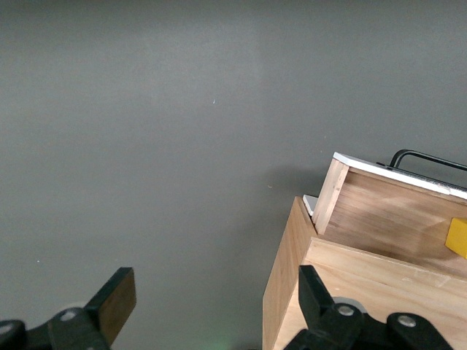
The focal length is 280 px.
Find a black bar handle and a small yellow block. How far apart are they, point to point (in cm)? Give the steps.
Black bar handle: pixel (401, 153), depth ≈ 40.6 cm
Small yellow block: pixel (456, 240), depth ≈ 42.7 cm
Difference in the image plane ≈ 16.3 cm
Depth difference = 42.7 - 40.6 = 2.1 cm
Total distance = √(difference in the image plane² + depth difference²) = √(16.3² + 2.1²) = 16.4 cm
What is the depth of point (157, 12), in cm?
53.0
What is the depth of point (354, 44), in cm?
50.9
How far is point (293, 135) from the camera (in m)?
0.559
